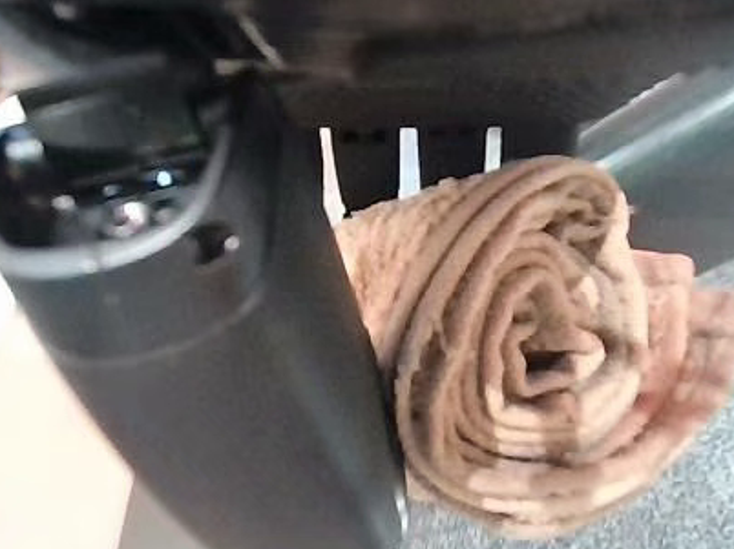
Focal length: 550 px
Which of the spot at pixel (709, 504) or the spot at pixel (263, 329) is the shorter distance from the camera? The spot at pixel (263, 329)
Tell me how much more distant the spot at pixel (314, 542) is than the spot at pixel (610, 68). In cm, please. Approximately 2.1 centimeters
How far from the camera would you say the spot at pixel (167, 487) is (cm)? Approximately 7.4 centimeters
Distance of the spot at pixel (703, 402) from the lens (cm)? Approximately 8.4 centimeters
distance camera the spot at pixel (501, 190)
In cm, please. Approximately 7.6 centimeters
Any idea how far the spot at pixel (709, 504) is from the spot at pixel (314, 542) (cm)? Approximately 44.1 centimeters
